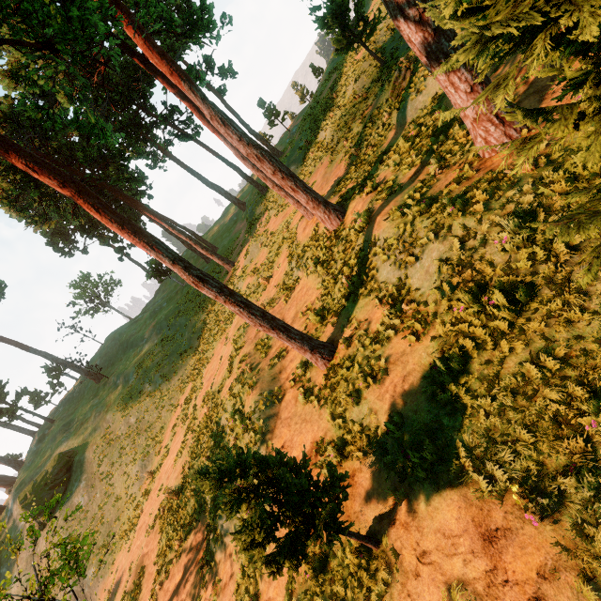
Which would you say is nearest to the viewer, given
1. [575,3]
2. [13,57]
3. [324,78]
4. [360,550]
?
[575,3]

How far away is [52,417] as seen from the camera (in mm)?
45656

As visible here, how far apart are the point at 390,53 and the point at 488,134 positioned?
16674 mm

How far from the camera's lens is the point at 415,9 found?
19.5ft

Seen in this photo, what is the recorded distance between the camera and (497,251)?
5633 mm

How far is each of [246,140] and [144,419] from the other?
2813cm

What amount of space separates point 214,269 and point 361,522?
1320 inches

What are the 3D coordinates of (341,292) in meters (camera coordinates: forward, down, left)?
(10.99, -0.29, -1.49)

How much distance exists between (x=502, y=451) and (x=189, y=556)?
14.5 metres

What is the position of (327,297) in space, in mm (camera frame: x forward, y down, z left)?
(12305, -135, -1096)

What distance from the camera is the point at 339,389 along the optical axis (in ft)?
27.0

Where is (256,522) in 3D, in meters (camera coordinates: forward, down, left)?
(4.45, 3.29, 0.65)

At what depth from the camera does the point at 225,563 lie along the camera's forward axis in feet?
33.3

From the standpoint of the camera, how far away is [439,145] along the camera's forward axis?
980 centimetres

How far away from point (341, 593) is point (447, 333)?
5.26m

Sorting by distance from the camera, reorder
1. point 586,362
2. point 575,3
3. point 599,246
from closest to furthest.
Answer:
point 575,3, point 599,246, point 586,362

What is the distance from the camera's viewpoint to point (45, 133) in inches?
931

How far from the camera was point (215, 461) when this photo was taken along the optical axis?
4.97m

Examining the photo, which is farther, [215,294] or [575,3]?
[215,294]

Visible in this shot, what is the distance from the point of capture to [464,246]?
6.21 m

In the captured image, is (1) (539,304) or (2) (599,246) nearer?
(2) (599,246)

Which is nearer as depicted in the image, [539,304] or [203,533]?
[539,304]

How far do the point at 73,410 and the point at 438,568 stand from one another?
51.5m
